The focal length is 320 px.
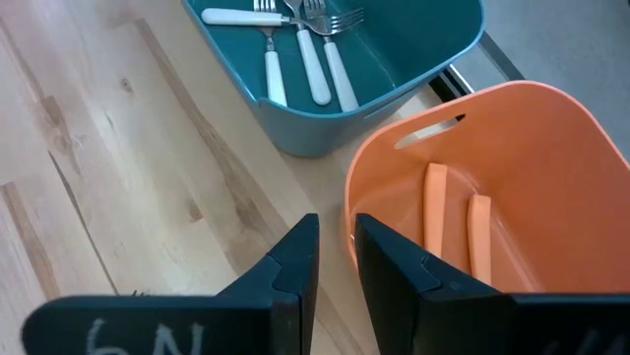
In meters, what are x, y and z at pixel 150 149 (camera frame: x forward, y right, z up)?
(0.293, -0.150, 0.025)

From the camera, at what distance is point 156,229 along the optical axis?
0.273 metres

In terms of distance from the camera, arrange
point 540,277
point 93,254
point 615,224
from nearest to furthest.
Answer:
point 615,224 → point 93,254 → point 540,277

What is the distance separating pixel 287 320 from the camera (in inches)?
1.32

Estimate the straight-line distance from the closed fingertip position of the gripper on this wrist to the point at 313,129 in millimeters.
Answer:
119

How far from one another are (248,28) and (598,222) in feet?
1.158

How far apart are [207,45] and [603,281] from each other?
40.2cm

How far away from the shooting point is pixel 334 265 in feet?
0.923

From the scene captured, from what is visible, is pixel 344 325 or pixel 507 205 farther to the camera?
pixel 507 205

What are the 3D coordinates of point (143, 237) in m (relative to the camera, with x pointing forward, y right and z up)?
(0.270, -0.144, -0.051)

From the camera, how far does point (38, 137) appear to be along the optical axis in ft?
0.933

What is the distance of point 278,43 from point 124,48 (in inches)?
6.08

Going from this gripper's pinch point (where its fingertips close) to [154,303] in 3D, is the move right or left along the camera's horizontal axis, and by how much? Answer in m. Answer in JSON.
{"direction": "left", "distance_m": 0.027}

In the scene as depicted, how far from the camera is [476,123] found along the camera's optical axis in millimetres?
246

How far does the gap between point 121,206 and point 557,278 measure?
377mm

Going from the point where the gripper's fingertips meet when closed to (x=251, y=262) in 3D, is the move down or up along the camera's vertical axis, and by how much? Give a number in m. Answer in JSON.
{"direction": "down", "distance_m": 0.055}

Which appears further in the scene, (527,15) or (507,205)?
(527,15)

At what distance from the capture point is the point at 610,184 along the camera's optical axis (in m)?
0.214

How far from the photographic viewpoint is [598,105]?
4.811 feet

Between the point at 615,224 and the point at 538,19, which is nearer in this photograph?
the point at 615,224

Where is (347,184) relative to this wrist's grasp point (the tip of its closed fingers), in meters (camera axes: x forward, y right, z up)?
(0.067, 0.008, 0.014)

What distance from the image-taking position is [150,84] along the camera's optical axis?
31.3 cm

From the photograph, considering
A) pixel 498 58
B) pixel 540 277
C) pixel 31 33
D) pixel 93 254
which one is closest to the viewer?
pixel 93 254

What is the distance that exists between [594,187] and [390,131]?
15.6 centimetres

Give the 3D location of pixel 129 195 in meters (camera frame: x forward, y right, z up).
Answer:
(0.279, -0.161, -0.017)

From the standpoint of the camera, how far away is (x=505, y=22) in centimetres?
155.8

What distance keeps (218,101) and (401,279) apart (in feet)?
0.945
